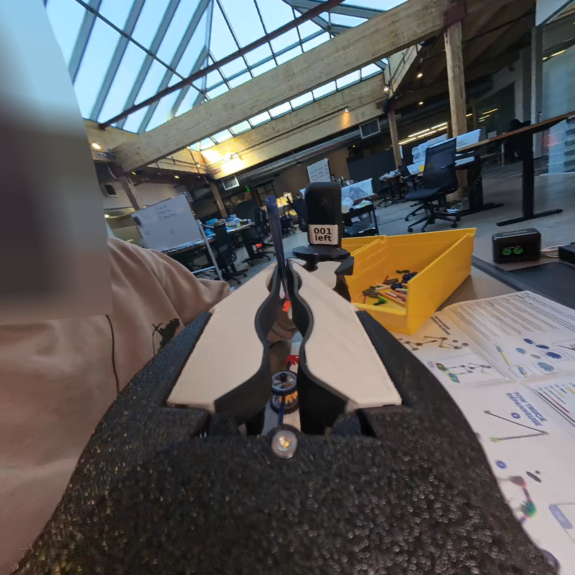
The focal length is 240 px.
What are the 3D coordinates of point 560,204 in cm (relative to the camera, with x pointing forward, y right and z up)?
(282.6, 320.2, 96.7)

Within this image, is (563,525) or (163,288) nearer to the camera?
(563,525)

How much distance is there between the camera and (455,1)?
370.7 centimetres

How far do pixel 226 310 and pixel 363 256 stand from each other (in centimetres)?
57.3

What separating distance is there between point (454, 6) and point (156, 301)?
6.14 m

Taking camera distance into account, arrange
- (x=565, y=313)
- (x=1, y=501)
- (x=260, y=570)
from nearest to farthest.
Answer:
(x=260, y=570), (x=1, y=501), (x=565, y=313)

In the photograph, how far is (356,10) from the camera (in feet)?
15.26

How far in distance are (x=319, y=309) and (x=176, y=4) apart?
700.4 cm

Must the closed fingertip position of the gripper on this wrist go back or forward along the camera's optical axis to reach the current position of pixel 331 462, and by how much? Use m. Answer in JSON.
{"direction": "back", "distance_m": 0.104}

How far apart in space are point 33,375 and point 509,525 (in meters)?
0.35

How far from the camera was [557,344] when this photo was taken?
30.1cm

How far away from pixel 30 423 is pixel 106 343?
101mm

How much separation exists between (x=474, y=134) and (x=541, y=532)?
4.59 m

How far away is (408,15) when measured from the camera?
400.4 cm

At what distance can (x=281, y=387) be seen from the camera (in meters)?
0.32

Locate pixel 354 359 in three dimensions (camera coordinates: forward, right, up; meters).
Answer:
(0.076, 0.021, -0.022)

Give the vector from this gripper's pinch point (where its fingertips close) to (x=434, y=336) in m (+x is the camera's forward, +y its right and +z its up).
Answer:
(0.234, 0.235, -0.092)

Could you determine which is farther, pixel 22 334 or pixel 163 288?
pixel 163 288

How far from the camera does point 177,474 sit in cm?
4.7

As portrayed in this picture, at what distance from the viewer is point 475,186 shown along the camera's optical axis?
3.47 meters

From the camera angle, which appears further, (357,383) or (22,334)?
(22,334)

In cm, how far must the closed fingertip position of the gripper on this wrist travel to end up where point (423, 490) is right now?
12.2

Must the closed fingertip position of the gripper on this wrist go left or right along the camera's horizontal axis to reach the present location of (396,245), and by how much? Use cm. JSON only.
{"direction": "right", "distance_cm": 29.2}

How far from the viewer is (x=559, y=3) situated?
344.0 centimetres

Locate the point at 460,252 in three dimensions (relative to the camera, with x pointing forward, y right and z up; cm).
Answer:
(46.8, 33.5, 6.9)

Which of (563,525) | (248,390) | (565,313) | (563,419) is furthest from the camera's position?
(565,313)

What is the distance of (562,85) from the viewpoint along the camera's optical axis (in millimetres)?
3904
